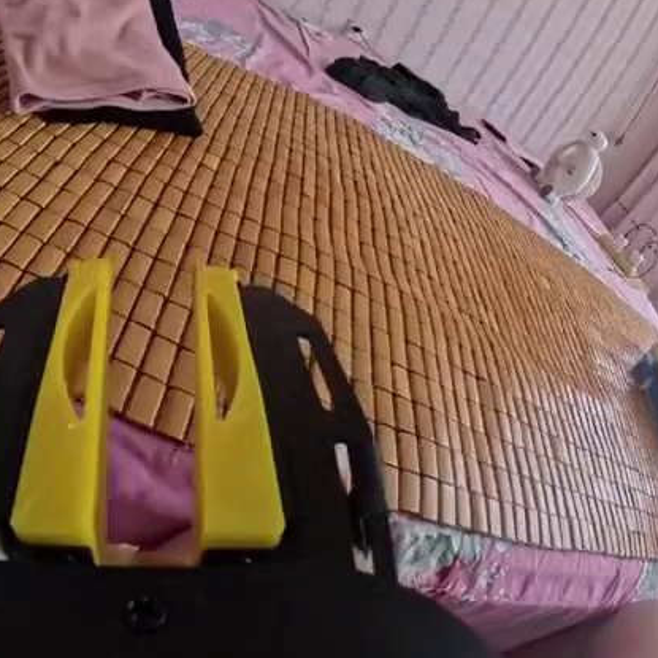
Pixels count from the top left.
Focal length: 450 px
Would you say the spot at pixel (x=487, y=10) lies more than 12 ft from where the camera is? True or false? False
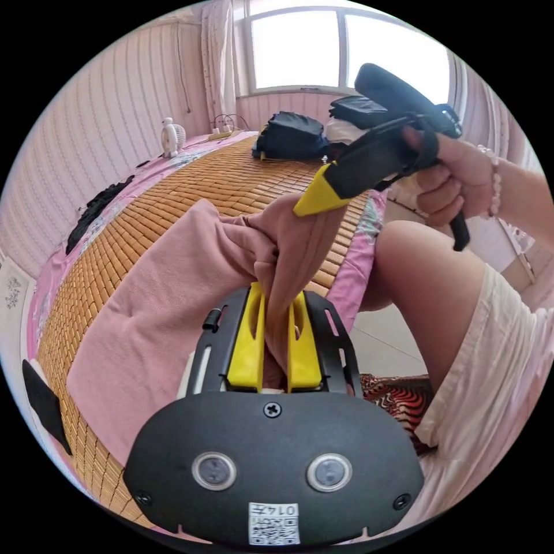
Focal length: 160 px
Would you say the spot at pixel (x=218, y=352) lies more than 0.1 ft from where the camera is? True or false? True
